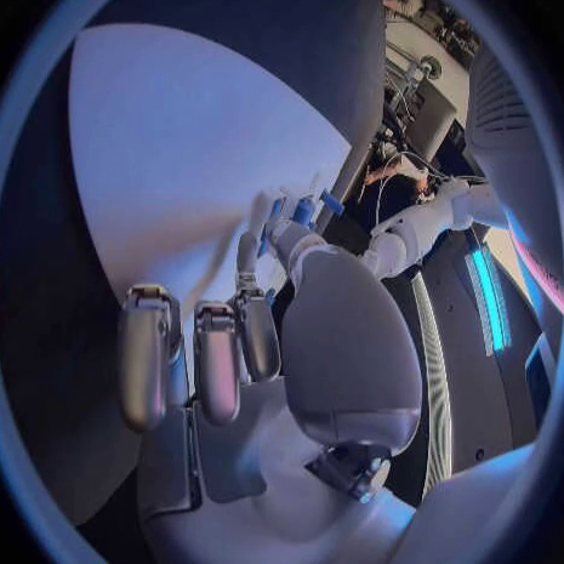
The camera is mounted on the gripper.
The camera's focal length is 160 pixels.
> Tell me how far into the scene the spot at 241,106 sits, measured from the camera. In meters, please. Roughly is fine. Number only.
0.06
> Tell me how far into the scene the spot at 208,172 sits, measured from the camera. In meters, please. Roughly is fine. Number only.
0.07
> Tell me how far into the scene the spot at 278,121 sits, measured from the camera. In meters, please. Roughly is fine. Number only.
0.09
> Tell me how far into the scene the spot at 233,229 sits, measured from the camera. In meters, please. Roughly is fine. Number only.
0.12
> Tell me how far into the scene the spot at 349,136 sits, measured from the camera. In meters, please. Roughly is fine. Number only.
0.24
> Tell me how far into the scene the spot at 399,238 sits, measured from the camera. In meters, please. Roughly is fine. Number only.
0.33
